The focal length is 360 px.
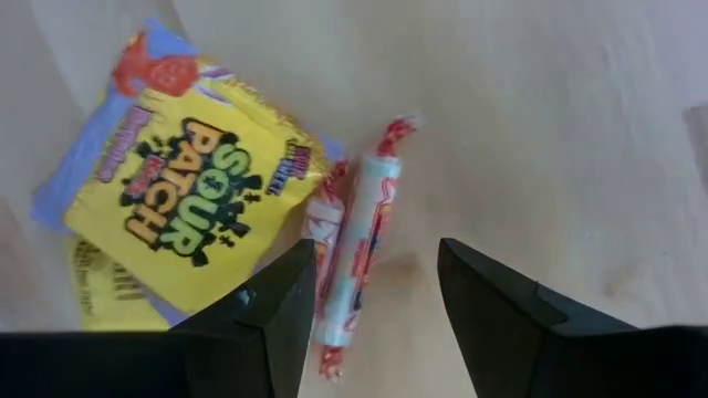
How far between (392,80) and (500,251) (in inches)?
2.55

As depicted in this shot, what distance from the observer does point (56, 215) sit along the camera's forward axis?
0.11 meters

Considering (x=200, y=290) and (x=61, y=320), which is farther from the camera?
(x=61, y=320)

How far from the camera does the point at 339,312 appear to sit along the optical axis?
0.372 ft

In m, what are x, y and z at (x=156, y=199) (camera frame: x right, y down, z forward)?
(-0.056, 0.001, 0.103)

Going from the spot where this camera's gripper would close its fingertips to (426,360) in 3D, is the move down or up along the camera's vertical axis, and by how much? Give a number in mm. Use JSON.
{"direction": "down", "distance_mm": 39}

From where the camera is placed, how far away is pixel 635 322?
0.11 metres

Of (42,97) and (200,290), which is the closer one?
(200,290)

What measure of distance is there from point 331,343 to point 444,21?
106mm

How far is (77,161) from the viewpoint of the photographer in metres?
0.11

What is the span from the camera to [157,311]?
11.0 cm

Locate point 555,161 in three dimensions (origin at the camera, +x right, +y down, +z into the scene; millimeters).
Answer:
(63, -11, 110)

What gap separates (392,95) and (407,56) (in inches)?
0.49

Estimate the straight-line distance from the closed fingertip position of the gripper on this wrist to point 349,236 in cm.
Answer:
1.3

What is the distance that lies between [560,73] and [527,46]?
13mm

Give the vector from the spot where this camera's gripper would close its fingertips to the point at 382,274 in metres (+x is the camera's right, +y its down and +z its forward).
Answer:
(-0.001, 0.008, 0.012)

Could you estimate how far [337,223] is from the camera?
0.11 meters

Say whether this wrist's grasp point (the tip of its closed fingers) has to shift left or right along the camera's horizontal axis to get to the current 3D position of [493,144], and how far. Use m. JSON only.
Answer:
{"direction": "right", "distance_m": 0.033}

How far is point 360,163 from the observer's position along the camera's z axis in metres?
0.11

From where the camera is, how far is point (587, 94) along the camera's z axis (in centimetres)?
10.6

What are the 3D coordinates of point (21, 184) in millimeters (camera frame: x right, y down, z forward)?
(-121, -4, 130)

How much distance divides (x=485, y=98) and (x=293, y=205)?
66mm

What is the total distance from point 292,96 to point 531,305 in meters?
0.09

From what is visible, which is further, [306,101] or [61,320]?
[61,320]

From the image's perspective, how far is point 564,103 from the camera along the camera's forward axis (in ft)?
0.35
